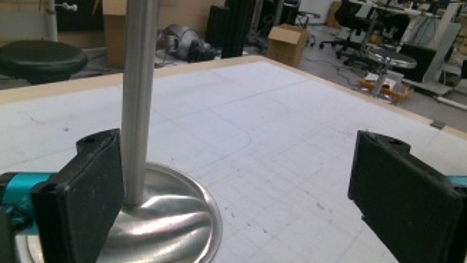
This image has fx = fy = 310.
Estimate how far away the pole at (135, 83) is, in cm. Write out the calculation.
Actual size: about 1.7 cm
Opposite edges: (123, 83), (152, 85)
Apparent size = sqrt((152 - 123)^2 + (85 - 83)^2) = 29 px
Depth = focal length * actual size / apparent size = 310 * 1.7 / 29 = 18.2 cm
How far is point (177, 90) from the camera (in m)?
0.496
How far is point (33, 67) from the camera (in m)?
1.064
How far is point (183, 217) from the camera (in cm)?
24.7
